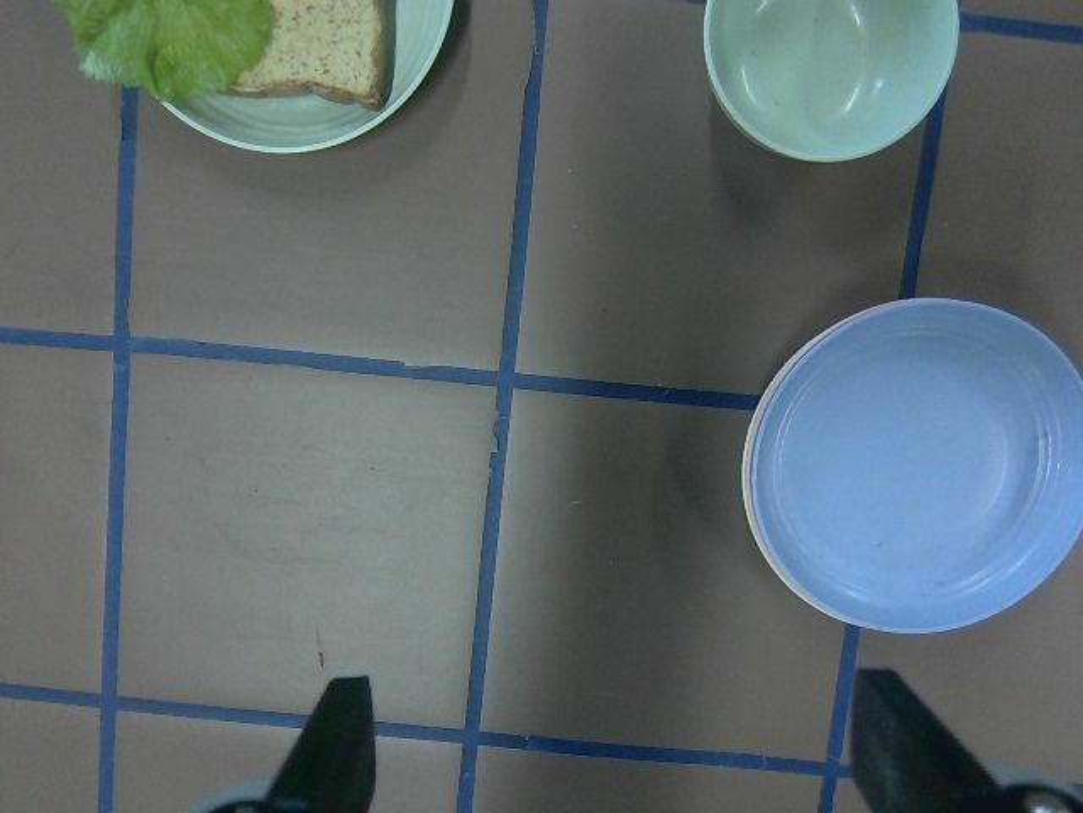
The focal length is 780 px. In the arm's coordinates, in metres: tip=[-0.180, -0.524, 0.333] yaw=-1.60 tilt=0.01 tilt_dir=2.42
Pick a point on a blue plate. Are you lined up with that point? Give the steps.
Blue plate: pixel (916, 444)
Spot straight below the gripper: (569, 438)
Error right in the image ≈ 0.219 m
Error up in the image ≈ -0.006 m
Image right, in the arm's axes = (cos(yaw), sin(yaw)) = (cos(-1.60), sin(-1.60)) = (-0.029, -1.000)
Image up, in the arm's axes = (-sin(yaw), cos(yaw)) = (1.000, -0.029)
Move = error right * image right + error up * image up = 0.219 * (-0.029, -1.000) + (-0.006) * (1.000, -0.029) = (-0.012, -0.219) m
Target = tip + move = (-0.180, -0.524) + (-0.012, -0.219) = (-0.192, -0.743) m
Length of the move = sqrt((-0.012)^2 + (-0.219)^2) = 0.219 m
Lined up (within 0.02 m)? 0.219 >= 0.02, so no
